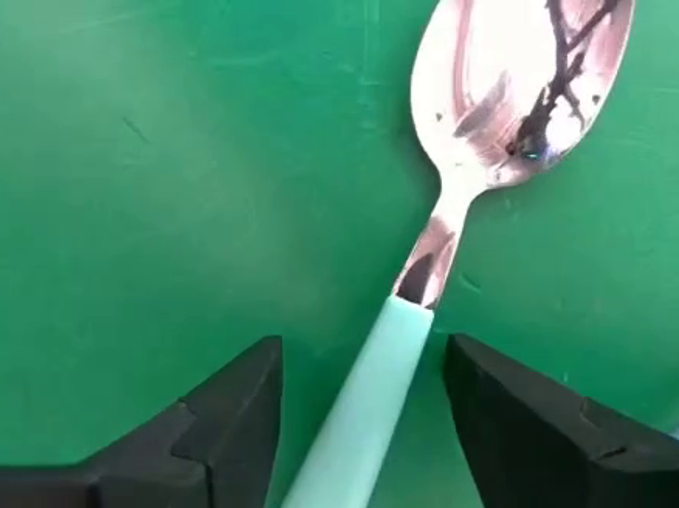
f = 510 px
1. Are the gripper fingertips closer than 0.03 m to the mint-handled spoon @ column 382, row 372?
yes
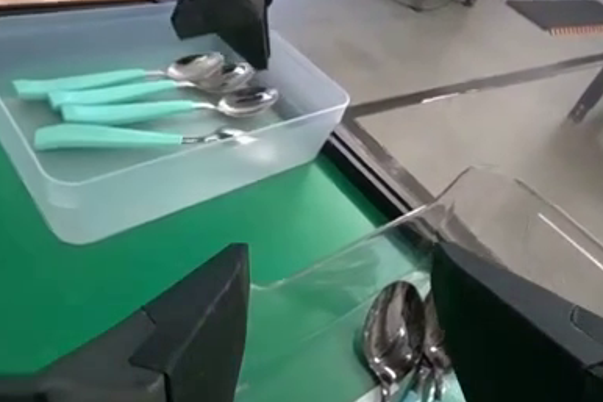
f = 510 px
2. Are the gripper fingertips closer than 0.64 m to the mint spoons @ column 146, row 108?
yes
